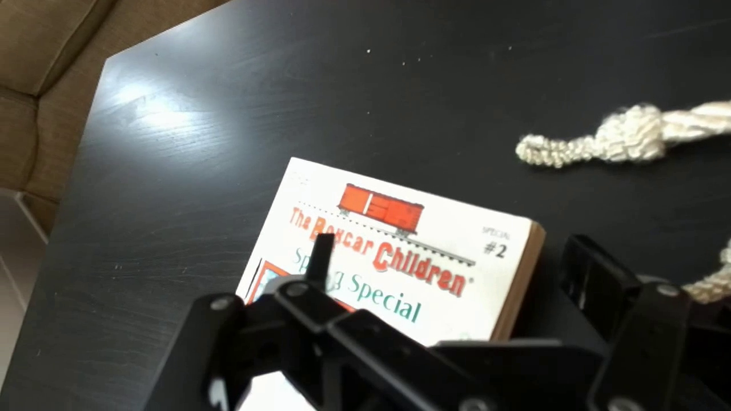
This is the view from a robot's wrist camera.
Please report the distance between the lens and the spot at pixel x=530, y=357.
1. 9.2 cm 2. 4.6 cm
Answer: 1
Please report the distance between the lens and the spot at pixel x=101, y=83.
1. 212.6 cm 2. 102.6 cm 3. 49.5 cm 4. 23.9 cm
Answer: 3
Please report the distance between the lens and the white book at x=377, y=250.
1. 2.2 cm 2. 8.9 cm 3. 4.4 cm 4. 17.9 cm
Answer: 4
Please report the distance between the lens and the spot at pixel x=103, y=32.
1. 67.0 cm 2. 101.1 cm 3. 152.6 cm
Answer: 2
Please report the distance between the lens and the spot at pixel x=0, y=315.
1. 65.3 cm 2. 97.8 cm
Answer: 2
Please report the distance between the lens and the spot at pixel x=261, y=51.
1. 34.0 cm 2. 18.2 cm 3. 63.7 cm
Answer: 1
